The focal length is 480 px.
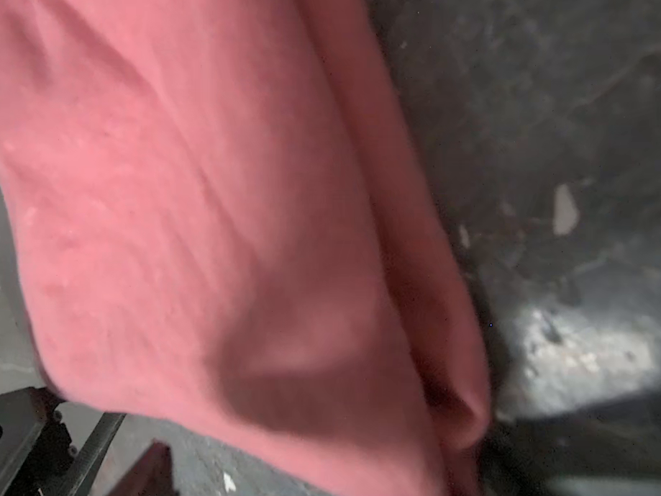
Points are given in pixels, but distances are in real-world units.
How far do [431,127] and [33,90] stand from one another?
3.58 inches

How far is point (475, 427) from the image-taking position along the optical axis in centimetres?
9.0

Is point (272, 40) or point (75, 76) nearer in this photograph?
point (272, 40)

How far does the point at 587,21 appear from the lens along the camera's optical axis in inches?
2.28

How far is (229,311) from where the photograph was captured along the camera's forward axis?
97mm

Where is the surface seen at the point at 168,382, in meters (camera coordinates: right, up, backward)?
(-0.038, -0.029, -0.119)

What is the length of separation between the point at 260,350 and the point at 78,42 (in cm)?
6.8

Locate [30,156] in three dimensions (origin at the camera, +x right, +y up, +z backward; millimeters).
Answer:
(-74, 21, -117)

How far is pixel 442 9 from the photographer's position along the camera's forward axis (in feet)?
0.230

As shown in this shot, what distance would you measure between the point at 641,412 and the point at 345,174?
5.5 centimetres

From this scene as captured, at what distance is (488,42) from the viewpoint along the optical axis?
6.8 centimetres

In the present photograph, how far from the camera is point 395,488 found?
0.298 feet

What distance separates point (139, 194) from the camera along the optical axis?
103mm

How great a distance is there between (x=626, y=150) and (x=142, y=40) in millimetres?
78

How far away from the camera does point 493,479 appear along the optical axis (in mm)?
86

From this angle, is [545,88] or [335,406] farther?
[335,406]

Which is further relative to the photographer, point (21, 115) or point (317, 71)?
point (21, 115)

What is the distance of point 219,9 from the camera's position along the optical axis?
7.1 centimetres

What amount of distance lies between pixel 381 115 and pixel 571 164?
3.1cm

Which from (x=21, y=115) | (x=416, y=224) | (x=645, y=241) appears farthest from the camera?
(x=21, y=115)

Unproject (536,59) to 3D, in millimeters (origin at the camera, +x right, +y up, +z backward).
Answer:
(28, 24, -64)

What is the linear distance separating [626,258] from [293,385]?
0.059 m

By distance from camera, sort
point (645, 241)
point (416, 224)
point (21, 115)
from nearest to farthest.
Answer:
1. point (645, 241)
2. point (416, 224)
3. point (21, 115)
